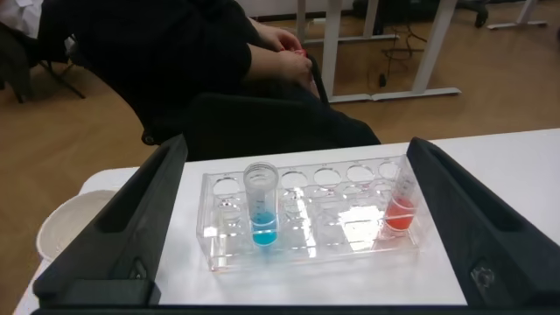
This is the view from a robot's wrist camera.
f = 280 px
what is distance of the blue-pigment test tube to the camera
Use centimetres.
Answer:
Close to 25.0 centimeters.
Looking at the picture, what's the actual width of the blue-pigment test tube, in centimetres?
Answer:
It's about 2.7 centimeters across.
